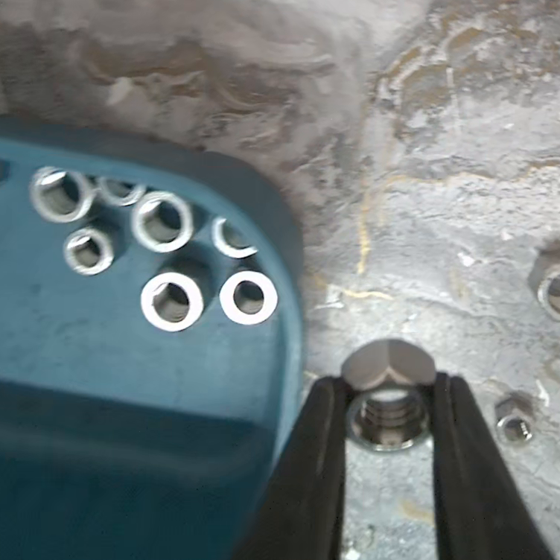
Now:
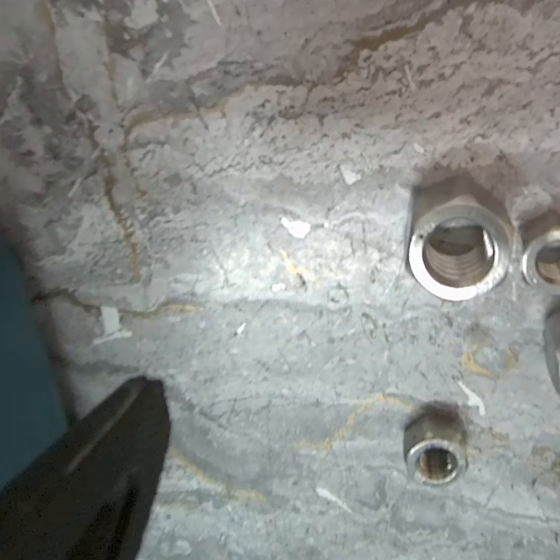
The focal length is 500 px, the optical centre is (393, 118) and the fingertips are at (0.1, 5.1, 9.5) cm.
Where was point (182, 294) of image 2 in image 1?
[383, 286]
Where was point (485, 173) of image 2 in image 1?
out of view
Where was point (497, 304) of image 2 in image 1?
out of view
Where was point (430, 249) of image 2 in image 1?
[548, 288]
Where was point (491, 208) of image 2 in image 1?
out of view
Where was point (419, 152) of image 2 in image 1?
[549, 230]
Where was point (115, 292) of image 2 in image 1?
[342, 276]
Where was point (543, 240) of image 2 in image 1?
out of view
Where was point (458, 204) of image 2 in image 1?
out of view
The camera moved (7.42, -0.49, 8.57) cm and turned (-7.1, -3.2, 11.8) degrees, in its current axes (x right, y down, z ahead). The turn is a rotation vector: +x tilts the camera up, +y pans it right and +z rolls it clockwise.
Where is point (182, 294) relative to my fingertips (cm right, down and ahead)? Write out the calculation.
In image 1: (383, 286)
Lens distortion: small
With the camera's turn undone = (383, 286) rotated by (7.1, 3.2, -11.8) degrees = (438, 216)
Disparity in x = 438 - 182 = 256 px
Pixels from centre = 438 - 393 = 45 px
Depth = (focal length * move right - pixels from centre * move ahead) / disparity = (500 * 7.42 - 45 * 8.57) / 256 = (3710 - 385.65) / 256 = 3324.35 / 256 = 13.0 cm
Right of the camera: about -5.5 cm
Down from the camera: about 4.3 cm
From the fingertips = (right, down, depth) - fingertips = (-5.5, 4.3, 13.0) - (0.1, 5.1, 9.5) = (-5.6, -0.8, 3.5) cm
Between the fingers? no
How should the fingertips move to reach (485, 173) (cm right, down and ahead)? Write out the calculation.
In image 1: out of view, so can't triangulate
Depth by eye: about 12.0 cm
Right of the camera = (x - centre x) * depth / focal length = (485 - 393) * 12.0 / 500 = 2.2 cm
Down from the camera = (y - centre y) * depth / focal length = (173 - 118) * 12.0 / 500 = 1.3 cm
From the fingertips = (right, down, depth) - fingertips = (2.2, 1.3, 12.0) - (0.1, 5.1, 9.5) = (2.1, -3.8, 2.5) cm
Between the fingers? no
